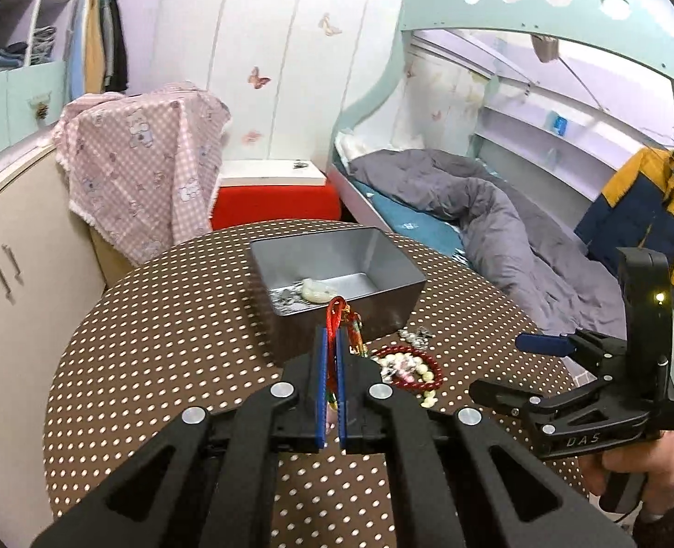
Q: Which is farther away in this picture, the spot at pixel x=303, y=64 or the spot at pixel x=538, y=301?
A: spot at pixel x=303, y=64
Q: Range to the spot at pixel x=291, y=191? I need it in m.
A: 1.4
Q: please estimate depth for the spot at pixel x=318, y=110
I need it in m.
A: 1.5
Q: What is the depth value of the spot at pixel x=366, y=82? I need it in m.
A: 1.4
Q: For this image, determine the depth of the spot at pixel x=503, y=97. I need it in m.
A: 1.5
